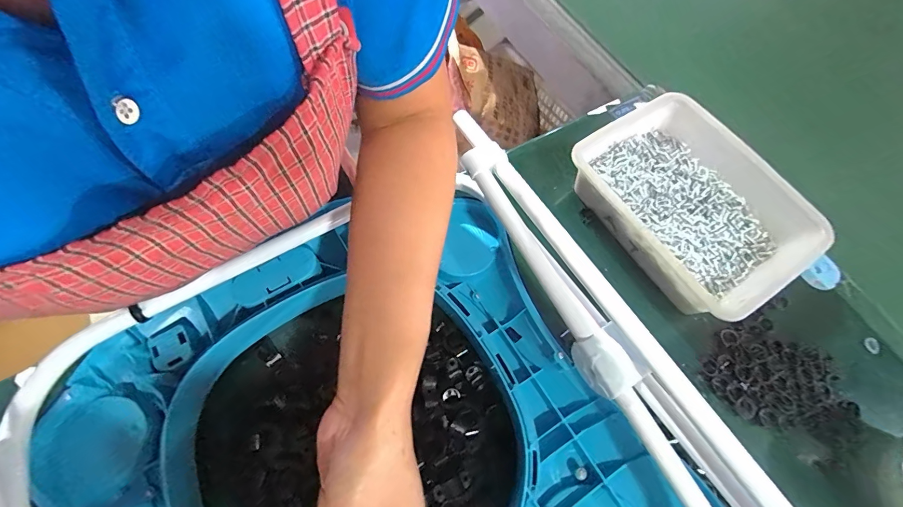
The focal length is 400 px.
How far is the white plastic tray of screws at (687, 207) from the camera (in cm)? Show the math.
Endpoints: (614, 119), (774, 297)
True size ~ 26.5 cm
Size in the image = sqrt((774 - 614)**2 + (297 - 119)**2) = 239 px
Distance from the camera = focal length * true size / size in the image = 400 * 26.5 / 239 = 44.4 cm
